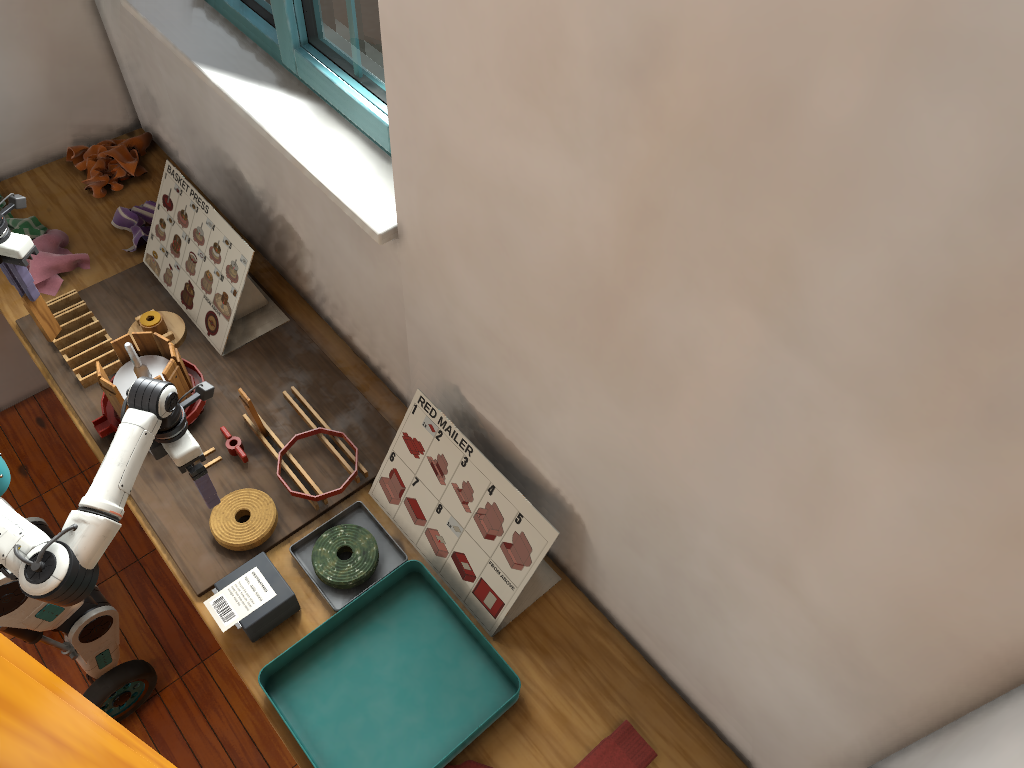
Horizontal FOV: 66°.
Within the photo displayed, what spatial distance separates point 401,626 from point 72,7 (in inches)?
74.76

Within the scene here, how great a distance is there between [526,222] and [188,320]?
4.066 ft

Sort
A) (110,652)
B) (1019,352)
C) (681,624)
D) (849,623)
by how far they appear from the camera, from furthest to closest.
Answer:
(110,652)
(681,624)
(849,623)
(1019,352)

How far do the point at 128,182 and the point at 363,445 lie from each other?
1.20m

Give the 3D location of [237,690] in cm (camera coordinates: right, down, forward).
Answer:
(-79.7, 89.0, 230.2)

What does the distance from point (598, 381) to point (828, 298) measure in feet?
1.48

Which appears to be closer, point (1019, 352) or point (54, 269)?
point (1019, 352)

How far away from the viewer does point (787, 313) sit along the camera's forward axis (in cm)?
81.9

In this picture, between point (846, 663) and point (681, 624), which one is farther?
point (681, 624)

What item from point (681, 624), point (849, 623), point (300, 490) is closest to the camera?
point (849, 623)

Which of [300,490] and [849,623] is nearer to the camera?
[849,623]

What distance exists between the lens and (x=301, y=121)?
1608 millimetres

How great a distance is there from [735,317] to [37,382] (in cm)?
279.2

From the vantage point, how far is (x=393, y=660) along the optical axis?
1534 mm

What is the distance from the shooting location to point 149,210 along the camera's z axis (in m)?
2.20

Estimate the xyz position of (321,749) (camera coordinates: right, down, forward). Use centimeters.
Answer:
(-34.4, 66.0, 143.2)

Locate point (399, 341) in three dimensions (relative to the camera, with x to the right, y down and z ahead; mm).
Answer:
(-245, -93, 1730)

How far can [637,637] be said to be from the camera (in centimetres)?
155.7

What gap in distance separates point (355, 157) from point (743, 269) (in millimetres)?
955

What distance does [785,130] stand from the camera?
709mm

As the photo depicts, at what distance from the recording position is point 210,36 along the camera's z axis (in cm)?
178.0

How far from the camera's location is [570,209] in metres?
1.01

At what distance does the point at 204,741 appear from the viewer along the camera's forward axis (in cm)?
221.6
